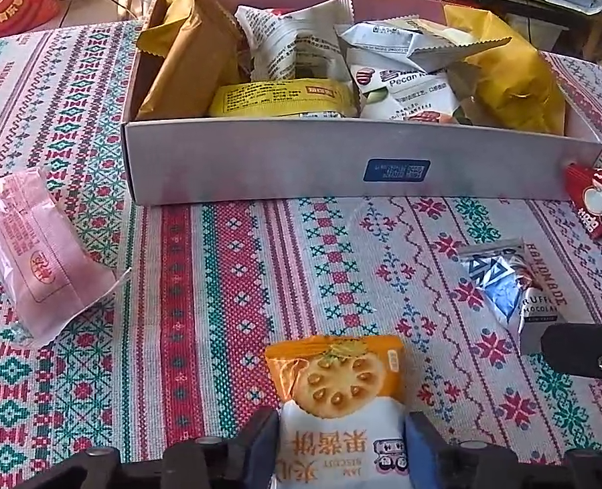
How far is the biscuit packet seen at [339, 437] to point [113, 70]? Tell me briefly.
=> approx 29.5 centimeters
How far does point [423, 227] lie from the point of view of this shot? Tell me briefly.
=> Estimated at 23.8 centimeters.
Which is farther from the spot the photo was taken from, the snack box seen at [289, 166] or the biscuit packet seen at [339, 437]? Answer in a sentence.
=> The snack box, it's more distant.
